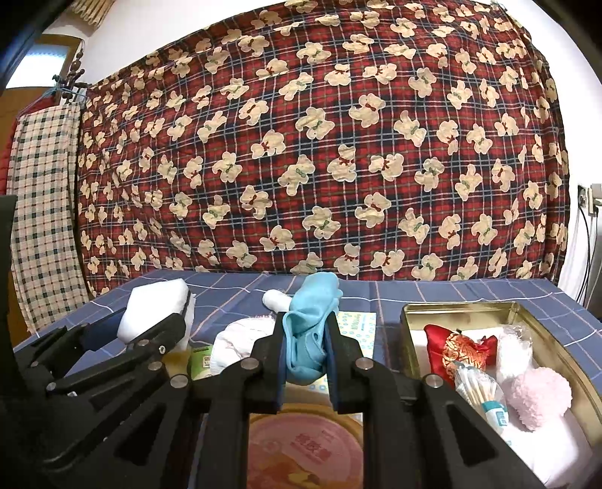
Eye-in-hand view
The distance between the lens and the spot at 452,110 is 13.7 inches.
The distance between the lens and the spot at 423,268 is 18.7 inches.
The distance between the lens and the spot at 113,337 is 4.9 inches.
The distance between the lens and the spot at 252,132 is 16.9 inches.
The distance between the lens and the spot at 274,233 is 19.5 inches.
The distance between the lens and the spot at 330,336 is 3.8 inches.
